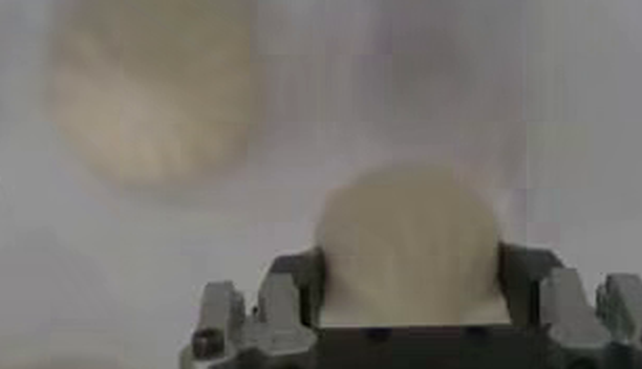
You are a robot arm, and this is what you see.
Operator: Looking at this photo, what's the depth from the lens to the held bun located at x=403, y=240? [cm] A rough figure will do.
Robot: Approximately 22 centimeters
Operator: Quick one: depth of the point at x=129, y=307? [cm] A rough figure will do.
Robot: Approximately 29 centimeters
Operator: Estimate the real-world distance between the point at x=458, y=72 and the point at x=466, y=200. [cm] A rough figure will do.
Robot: Approximately 8 centimeters
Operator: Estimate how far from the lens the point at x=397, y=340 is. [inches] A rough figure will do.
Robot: Approximately 6 inches
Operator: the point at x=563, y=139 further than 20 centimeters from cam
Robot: Yes
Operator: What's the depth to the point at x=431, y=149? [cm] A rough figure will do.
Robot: Approximately 29 centimeters
